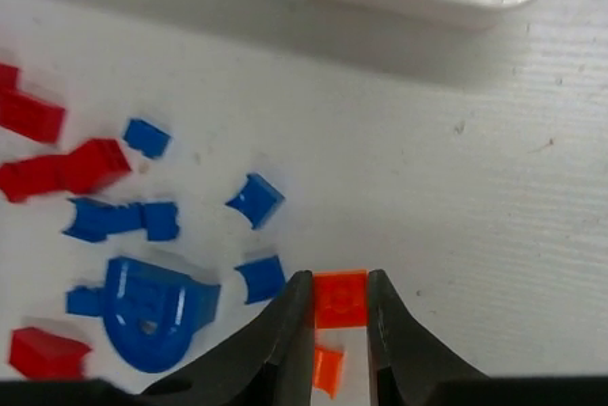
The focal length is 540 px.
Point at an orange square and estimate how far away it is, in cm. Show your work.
Pixel: (338, 291)
Edges: (340, 273), (340, 327)
Size in pixels = 327 - 273 = 54 px
Physical size ~ 1.5 cm
Depth = focal length * physical size / size in pixels = 540 * 1.5 / 54 = 15.0 cm
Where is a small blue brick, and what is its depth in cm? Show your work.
Pixel: (143, 137)
Edges: (127, 129), (166, 148)
Size in pixels = sqrt((166 - 127)**2 + (148 - 129)**2) = 43 px
Physical size ~ 1.8 cm
Depth = focal length * physical size / size in pixels = 540 * 1.8 / 43 = 22.6 cm
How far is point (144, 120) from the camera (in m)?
0.22
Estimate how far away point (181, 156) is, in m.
0.22
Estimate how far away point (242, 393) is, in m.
0.07
